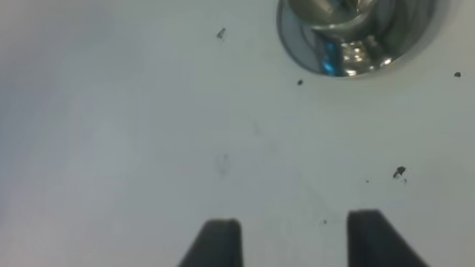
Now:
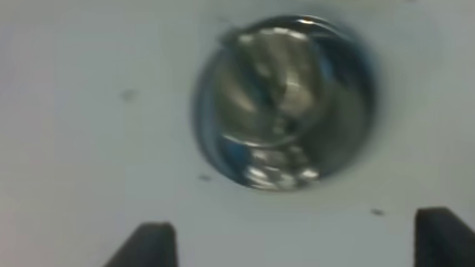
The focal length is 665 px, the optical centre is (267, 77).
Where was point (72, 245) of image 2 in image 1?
[191, 163]
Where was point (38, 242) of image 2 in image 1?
[163, 167]
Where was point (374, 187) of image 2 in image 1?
[447, 55]
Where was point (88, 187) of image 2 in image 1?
[196, 115]
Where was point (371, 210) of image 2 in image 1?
[452, 74]
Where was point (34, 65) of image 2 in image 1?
[134, 33]
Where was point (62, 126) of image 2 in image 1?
[166, 74]
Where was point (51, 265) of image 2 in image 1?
[177, 182]
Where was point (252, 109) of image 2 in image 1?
[323, 8]
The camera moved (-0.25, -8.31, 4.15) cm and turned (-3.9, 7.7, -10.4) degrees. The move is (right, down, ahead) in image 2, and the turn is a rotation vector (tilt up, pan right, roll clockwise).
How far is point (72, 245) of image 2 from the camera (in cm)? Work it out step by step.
Match in image 1: (191, 163)
Lens distortion: small
With the camera's turn undone = (191, 163) rotated by (3.9, -7.7, 10.4) degrees = (89, 96)
Parallax in y = 96 - 245 = -149 px
Pixels from centre = 96 - 77 = 19 px
Depth = (focal length × move down - pixels from centre × move ahead) / parallax = (665 × (-8.31) - 19 × 4.15) / (-149) = (-5526.15 - 78.85) / (-149) = -5605 / (-149) = 37.6 cm
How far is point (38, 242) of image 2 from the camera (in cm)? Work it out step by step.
Match in image 1: (163, 167)
Lens distortion: small
With the camera's turn undone = (163, 167) rotated by (3.9, -7.7, 10.4) degrees = (59, 95)
Parallax in y = 95 - 242 = -147 px
Pixels from centre = 95 - 77 = 18 px
Depth = (focal length × move down - pixels from centre × move ahead) / parallax = (665 × (-8.31) - 18 × 4.15) / (-147) = (-5526.15 - 74.7) / (-147) = -5600.85 / (-147) = 38.1 cm
